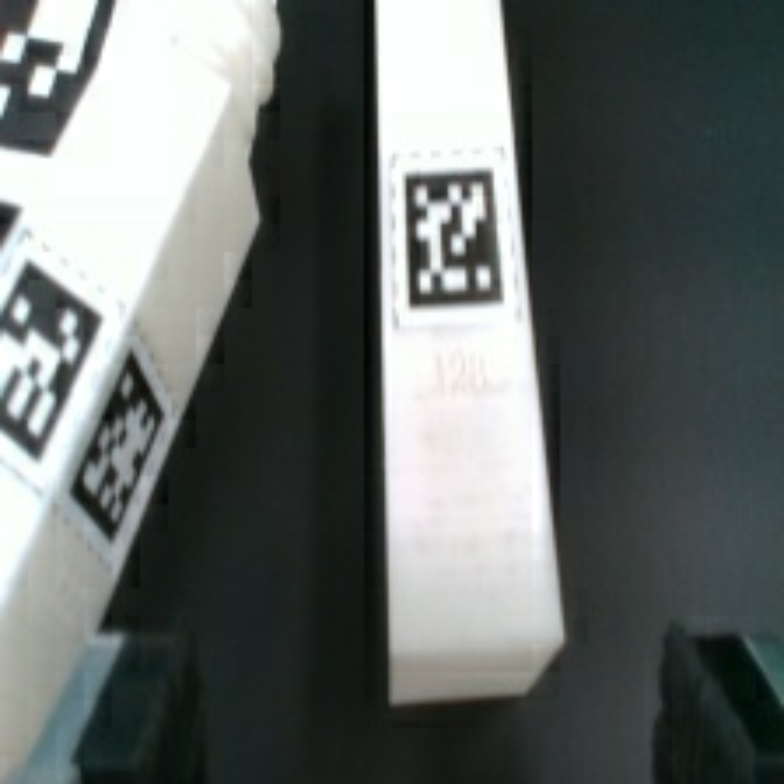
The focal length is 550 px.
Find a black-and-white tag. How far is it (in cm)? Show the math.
Position in the image: (453, 243)
Edge pixels: (393, 238), (512, 238)
Span in pixels = 512 - 393 = 119 px
Real span ~ 2.5 cm
Distance = focal length * real span / span in pixels = 550 * 2.5 / 119 = 11.6 cm
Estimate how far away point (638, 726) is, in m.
0.12
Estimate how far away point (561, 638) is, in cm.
9.7
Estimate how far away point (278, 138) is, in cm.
16.1
